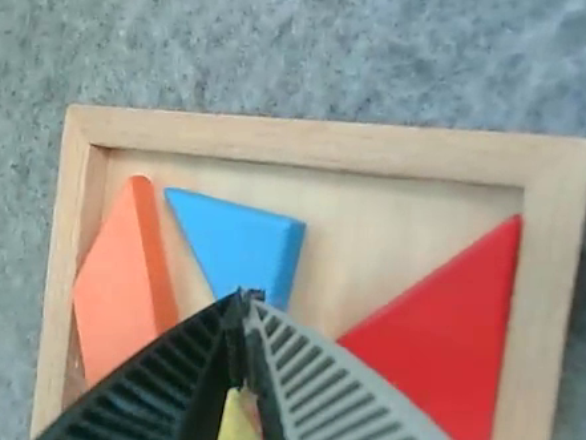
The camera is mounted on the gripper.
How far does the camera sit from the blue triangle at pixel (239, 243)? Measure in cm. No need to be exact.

approximately 13 centimetres

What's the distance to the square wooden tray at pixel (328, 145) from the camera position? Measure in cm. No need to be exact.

approximately 13 centimetres

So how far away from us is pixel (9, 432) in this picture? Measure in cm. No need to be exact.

approximately 17 centimetres

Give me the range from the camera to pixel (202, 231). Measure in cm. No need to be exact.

approximately 14 centimetres

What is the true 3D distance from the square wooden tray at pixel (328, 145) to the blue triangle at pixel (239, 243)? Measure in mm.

approximately 29 millimetres

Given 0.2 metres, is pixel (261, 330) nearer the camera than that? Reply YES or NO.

YES

